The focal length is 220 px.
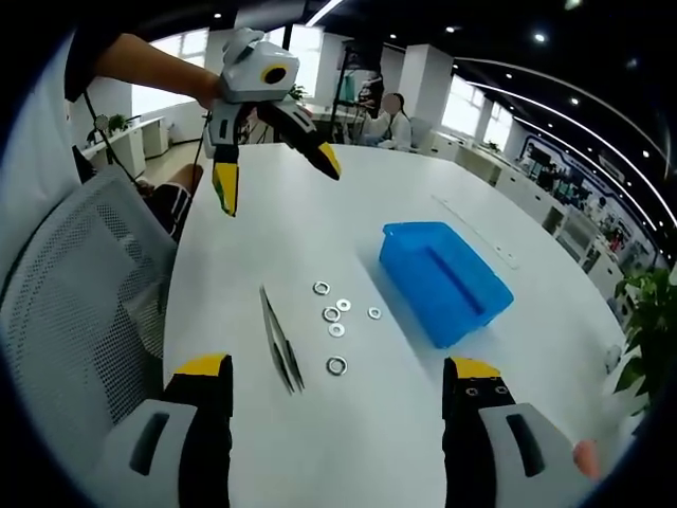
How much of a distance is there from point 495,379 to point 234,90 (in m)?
0.290

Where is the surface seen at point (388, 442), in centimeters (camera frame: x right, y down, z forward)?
(4.0, 15.4, 13.7)

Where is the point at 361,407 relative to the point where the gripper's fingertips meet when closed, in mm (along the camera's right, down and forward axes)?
(14, 66, 35)

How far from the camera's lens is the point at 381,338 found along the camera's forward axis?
21.9 centimetres

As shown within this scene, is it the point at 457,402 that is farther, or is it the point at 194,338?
the point at 194,338

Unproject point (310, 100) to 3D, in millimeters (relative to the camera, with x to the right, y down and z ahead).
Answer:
(-557, -2944, 3355)

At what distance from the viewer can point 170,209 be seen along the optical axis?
0.612 m

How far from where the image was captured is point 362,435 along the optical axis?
0.141m

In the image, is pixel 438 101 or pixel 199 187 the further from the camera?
pixel 438 101

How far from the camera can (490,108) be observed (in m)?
3.834

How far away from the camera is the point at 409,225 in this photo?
0.979 ft

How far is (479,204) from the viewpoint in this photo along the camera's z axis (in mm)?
603

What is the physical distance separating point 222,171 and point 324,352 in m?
0.190

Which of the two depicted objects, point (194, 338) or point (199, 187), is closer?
point (194, 338)

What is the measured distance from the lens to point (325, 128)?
208.9cm

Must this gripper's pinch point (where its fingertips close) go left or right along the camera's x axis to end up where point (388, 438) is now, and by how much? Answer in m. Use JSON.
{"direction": "right", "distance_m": 0.036}

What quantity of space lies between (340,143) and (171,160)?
8.720 feet

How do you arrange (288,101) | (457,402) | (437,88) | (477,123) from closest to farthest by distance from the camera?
(457,402) → (288,101) → (437,88) → (477,123)

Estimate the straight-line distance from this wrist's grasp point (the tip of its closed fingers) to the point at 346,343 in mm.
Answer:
86

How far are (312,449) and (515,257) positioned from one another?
0.530 meters

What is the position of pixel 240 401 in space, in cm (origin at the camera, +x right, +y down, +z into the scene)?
(-8.3, 11.9, 14.5)

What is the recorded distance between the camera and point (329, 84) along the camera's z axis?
3175 millimetres

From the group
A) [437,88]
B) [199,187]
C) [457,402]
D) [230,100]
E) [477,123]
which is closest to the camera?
[457,402]

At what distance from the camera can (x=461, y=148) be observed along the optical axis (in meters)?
2.490

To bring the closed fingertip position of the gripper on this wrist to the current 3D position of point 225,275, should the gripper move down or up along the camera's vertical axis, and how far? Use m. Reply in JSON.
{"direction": "up", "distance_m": 0.042}

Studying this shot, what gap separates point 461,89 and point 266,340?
5839 millimetres

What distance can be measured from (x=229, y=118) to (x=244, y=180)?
29.6 cm
